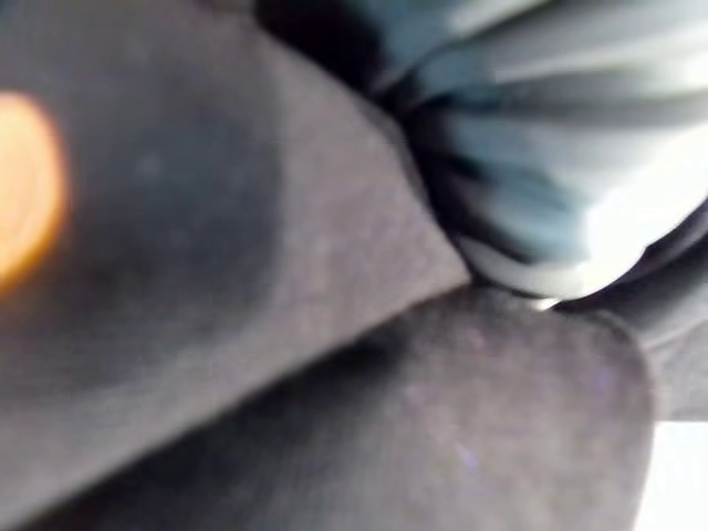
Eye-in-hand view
The camera sees the point at (97, 413) at a depth of 3.6 cm.
Of the point at (404, 232) and the point at (115, 395), nearest the camera position is the point at (115, 395).
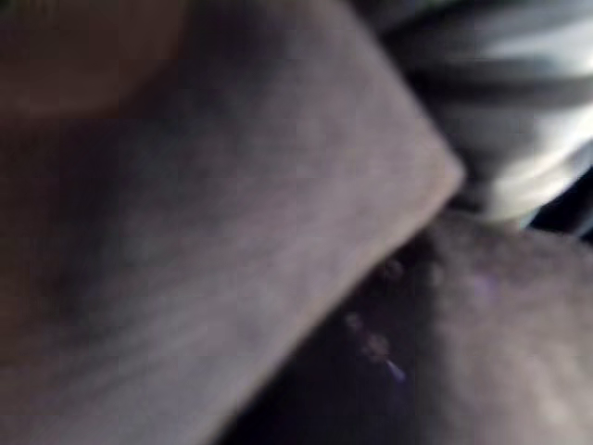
The camera sees the point at (193, 420) at a depth of 4.3 cm.
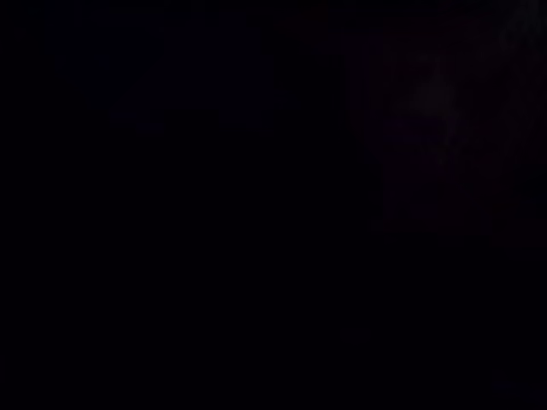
The camera sees the point at (528, 32) at a depth of 8.2 cm.
